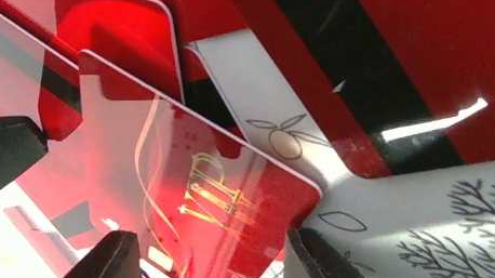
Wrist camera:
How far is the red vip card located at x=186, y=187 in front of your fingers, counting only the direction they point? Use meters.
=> 0.015 m
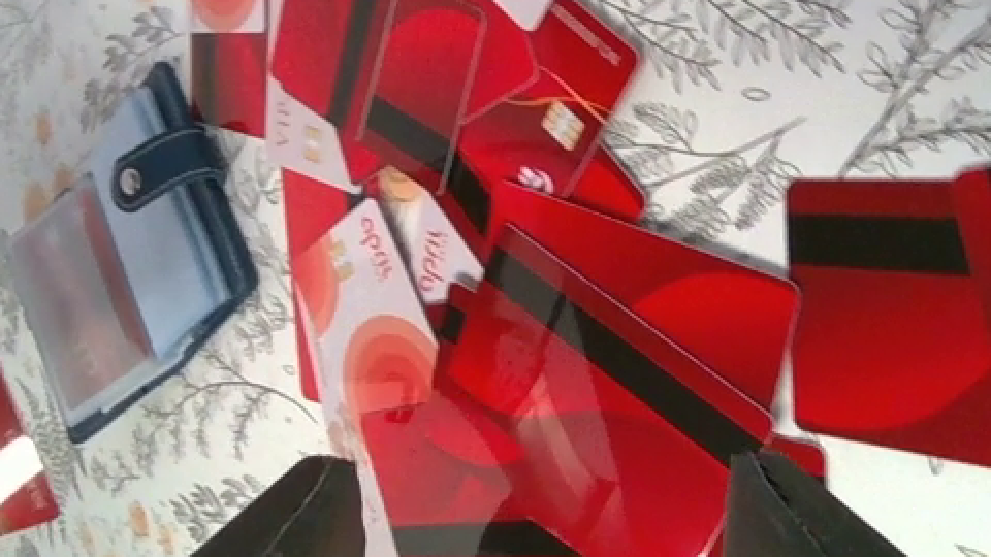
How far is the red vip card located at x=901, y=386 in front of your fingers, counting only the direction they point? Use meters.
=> 0.070 m
